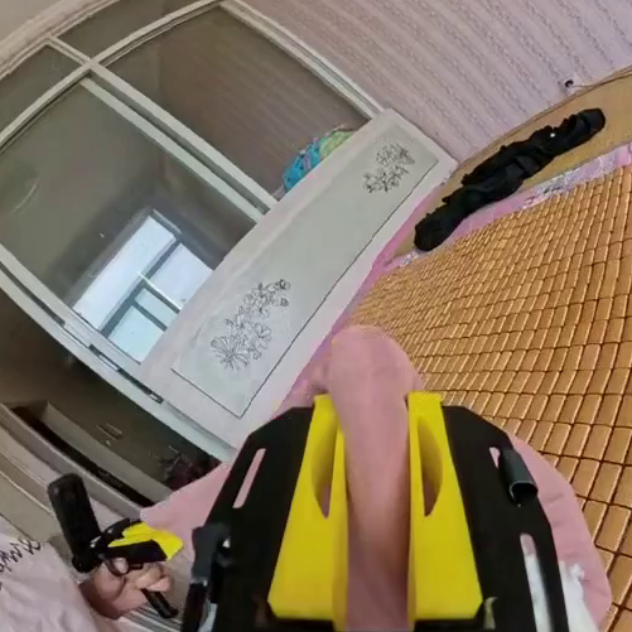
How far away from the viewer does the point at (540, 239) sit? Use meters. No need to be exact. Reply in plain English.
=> The estimated depth of the point at (540, 239) from the camera is 0.63 meters.
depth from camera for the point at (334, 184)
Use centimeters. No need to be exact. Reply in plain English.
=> The camera is separated from the point at (334, 184) by 168 centimeters.
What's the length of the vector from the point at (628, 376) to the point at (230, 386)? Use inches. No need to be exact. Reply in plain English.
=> The vector from the point at (628, 376) to the point at (230, 386) has a length of 52 inches.
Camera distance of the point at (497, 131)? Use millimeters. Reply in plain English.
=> The camera sees the point at (497, 131) at a depth of 1615 millimeters.
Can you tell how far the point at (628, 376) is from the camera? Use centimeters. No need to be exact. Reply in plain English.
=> The point at (628, 376) has a depth from the camera of 28 centimeters.
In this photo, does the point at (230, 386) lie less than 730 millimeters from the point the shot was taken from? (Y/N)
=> N
